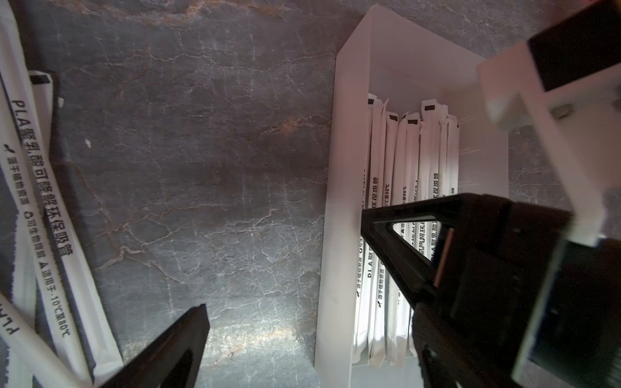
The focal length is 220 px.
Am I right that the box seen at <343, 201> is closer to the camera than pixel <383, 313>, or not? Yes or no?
Yes
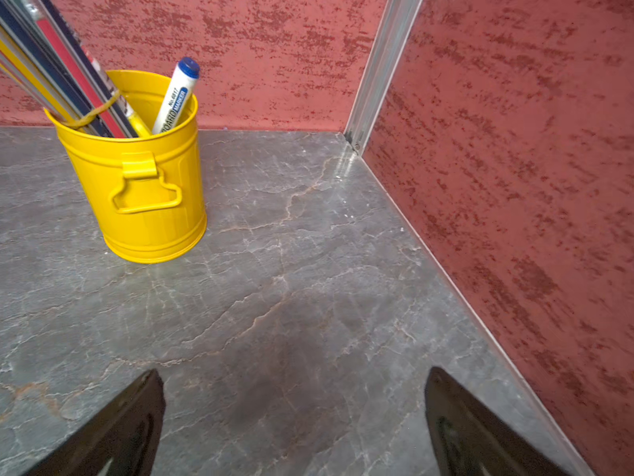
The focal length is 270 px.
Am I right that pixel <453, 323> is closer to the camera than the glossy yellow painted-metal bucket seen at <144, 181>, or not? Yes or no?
No
